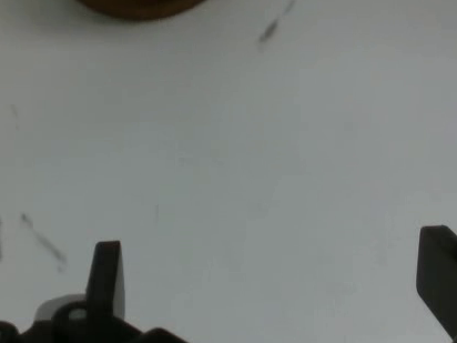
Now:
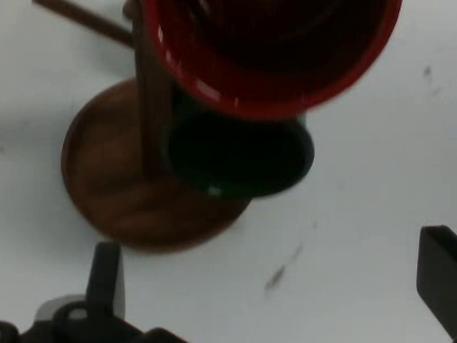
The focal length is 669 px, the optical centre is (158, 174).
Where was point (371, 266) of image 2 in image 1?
[365, 12]
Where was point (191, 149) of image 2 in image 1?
out of view
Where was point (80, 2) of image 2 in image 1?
out of view
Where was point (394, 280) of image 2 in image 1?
[389, 21]
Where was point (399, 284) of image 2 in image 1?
[395, 25]
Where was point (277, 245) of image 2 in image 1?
[269, 2]
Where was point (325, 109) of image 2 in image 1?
out of view
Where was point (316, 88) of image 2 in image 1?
out of view
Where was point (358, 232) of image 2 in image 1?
out of view
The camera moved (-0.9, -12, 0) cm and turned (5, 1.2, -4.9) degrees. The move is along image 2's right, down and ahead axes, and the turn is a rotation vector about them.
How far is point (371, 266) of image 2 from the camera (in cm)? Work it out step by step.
Same point in image 1: (365, 12)
Lens distortion: small
Without the rotation = (365, 12) rotated by (-5, -1.2, 4.9) degrees = (357, 91)
Shift in y = 91 − 266 = -175 px
Pixels from centre = 91 − 174 = -83 px
Depth = (focal length × move down − pixels from centre × move ahead) ÷ shift = (669 × (-12) − (-83) × 0) ÷ (-175) = (-8028 − 0) ÷ (-175) = -8028 ÷ (-175) = 45.9 cm
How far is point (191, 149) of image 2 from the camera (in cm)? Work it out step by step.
Same point in image 1: out of view, so can't triangulate
Estimated depth ≈ 42.4 cm
